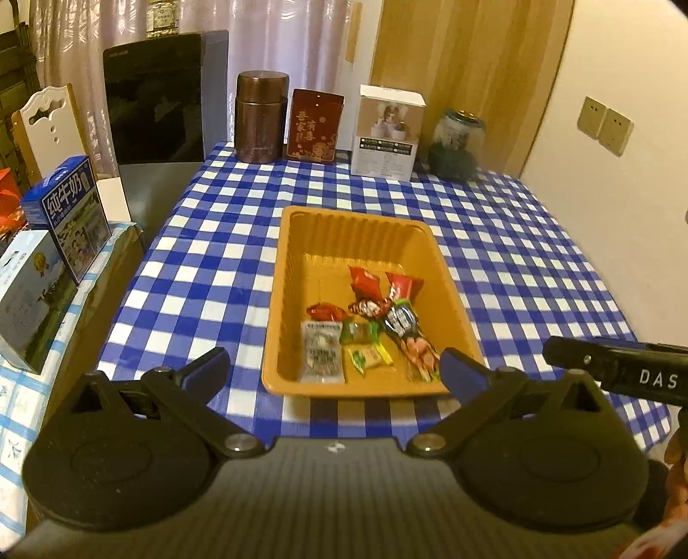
camera range to pixel 224,511: 40 millimeters
deeper object, pixel 158,42 vs pixel 103,195: pixel 103,195
measured depth of pixel 145,244: 1000 millimeters
